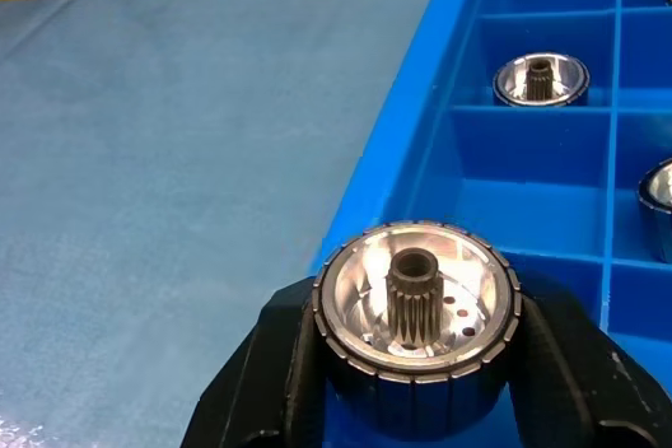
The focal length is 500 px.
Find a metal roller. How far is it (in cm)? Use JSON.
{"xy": [418, 301], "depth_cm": 8.2}
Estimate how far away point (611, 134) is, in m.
0.171
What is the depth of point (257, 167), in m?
0.274
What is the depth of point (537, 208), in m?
0.197
